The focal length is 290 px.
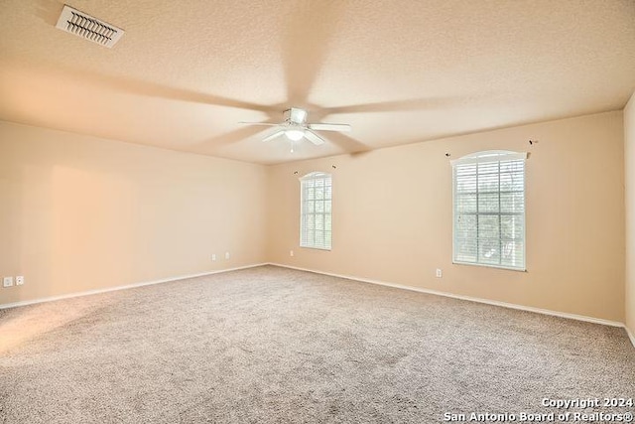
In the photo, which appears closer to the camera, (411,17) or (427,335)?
(411,17)

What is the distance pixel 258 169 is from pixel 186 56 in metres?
4.84

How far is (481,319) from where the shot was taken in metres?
3.54

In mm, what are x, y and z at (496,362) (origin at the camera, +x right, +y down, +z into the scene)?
(1541, 1298, 2490)

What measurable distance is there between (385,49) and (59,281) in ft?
17.5

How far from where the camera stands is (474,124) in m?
3.91

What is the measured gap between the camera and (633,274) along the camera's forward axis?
293cm

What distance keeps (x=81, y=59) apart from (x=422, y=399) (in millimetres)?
3613

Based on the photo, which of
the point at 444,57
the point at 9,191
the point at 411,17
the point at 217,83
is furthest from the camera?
the point at 9,191

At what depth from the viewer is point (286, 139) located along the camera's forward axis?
15.4ft

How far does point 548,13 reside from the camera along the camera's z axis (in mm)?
1743

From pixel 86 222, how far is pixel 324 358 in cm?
437

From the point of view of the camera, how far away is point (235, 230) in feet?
21.7

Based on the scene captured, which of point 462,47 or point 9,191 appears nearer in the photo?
point 462,47

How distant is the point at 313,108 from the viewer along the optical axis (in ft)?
10.9

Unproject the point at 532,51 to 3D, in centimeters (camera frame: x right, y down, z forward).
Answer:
(159, -119, 214)

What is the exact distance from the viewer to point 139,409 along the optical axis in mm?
1863

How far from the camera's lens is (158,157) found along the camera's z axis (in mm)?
5344

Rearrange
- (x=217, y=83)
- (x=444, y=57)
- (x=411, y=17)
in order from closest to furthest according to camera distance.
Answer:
(x=411, y=17) < (x=444, y=57) < (x=217, y=83)

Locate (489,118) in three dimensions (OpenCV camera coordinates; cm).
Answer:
(218, -118, 366)

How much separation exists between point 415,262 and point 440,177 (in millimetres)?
1468

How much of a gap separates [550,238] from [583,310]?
2.98 ft
